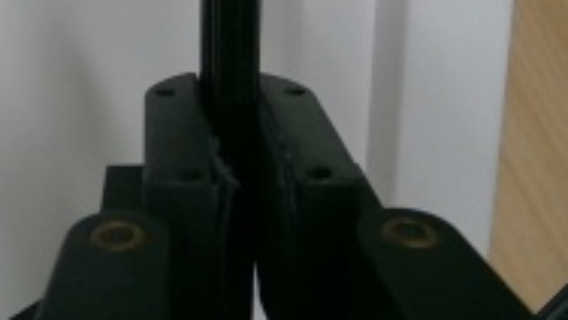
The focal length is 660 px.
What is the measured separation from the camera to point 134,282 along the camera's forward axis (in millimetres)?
64

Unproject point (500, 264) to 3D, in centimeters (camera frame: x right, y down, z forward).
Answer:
(12.3, 5.9, 42.2)

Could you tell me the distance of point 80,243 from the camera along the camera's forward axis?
0.068 meters

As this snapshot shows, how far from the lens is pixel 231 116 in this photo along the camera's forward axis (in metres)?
0.092

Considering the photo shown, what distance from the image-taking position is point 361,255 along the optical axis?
0.072 metres

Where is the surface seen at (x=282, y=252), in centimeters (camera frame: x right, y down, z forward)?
(-0.1, 1.1, 7.9)

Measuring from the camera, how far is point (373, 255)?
0.231ft

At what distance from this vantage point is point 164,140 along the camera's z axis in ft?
0.279

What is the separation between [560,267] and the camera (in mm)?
442

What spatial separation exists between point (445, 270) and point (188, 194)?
2.8 centimetres

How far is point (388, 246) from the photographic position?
72 millimetres

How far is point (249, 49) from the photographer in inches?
3.53

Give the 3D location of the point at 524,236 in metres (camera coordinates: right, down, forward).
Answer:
(0.139, 0.044, 0.428)
